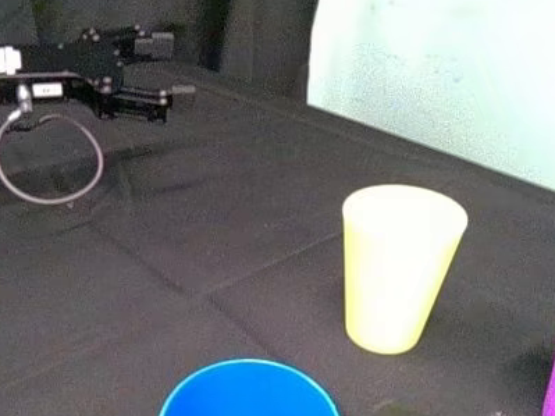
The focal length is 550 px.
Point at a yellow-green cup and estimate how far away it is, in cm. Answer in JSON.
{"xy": [412, 256], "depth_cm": 26.9}
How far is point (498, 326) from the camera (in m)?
0.336
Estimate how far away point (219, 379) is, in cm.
17.8
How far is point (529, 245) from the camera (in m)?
0.409
